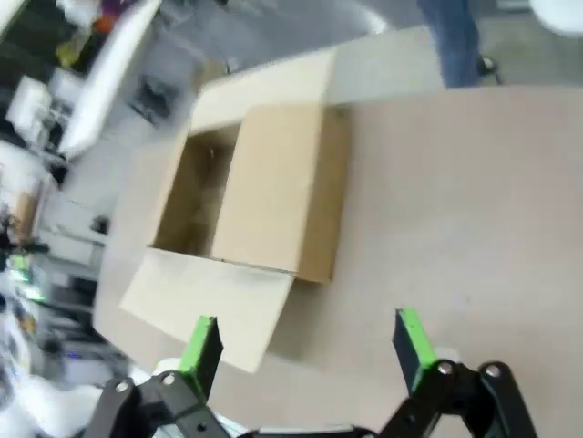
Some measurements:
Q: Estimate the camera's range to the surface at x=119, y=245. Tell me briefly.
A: Roughly 0.86 metres from the viewpoint.
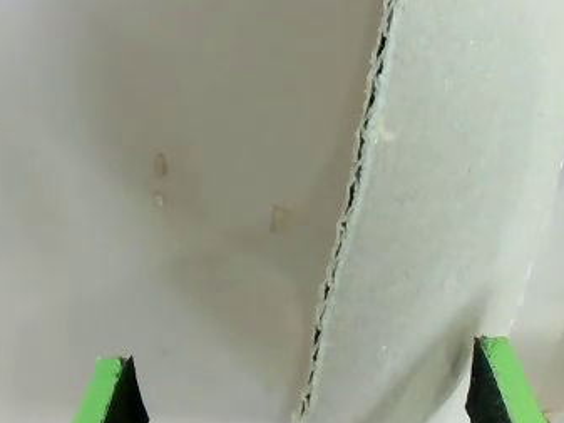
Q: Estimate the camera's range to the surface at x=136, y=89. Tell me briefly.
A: Roughly 0.24 metres from the viewpoint.
